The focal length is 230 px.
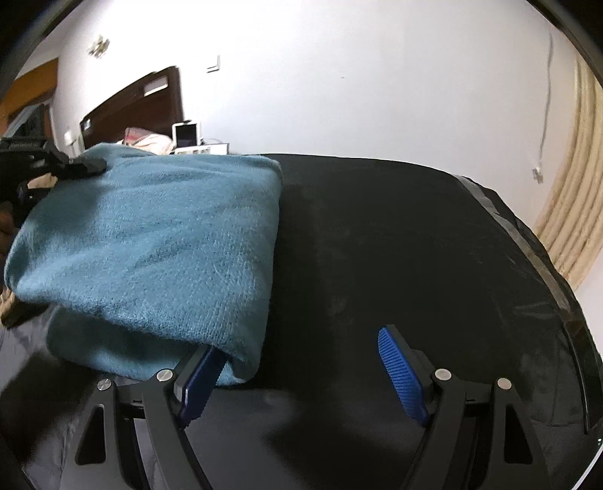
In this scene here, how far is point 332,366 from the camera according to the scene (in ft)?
0.479

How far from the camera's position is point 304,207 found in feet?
0.998

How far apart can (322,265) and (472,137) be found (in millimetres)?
932

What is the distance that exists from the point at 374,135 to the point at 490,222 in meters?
0.676

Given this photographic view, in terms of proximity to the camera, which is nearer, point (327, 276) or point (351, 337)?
point (351, 337)

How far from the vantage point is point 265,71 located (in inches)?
29.07

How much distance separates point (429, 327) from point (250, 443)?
0.523 ft

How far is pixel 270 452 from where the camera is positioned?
0.334 feet

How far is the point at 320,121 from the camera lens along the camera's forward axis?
0.847 metres

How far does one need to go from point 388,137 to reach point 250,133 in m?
0.641

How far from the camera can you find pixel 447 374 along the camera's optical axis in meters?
0.067

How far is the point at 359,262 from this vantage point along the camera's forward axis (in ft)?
0.734

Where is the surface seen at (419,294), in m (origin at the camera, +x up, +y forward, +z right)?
(-0.027, 0.193, 0.105)

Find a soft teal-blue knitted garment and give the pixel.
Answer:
[150, 241]

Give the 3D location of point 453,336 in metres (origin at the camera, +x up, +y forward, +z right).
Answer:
(-0.061, 0.161, 0.127)

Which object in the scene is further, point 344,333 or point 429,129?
point 429,129

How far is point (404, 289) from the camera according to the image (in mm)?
197

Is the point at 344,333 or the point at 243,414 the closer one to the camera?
the point at 243,414
